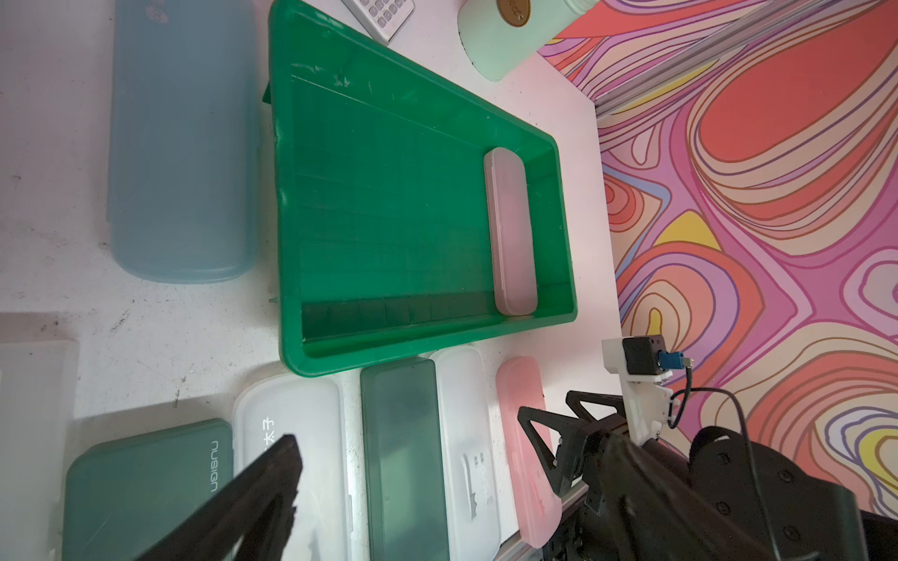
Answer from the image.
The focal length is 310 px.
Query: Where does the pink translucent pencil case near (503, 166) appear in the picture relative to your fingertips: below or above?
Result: above
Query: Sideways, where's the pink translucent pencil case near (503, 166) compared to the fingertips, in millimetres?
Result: 74 millimetres right
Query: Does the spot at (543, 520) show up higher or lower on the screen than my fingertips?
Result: lower
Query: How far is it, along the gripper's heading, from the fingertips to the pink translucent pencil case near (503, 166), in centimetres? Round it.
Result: ~38 centimetres
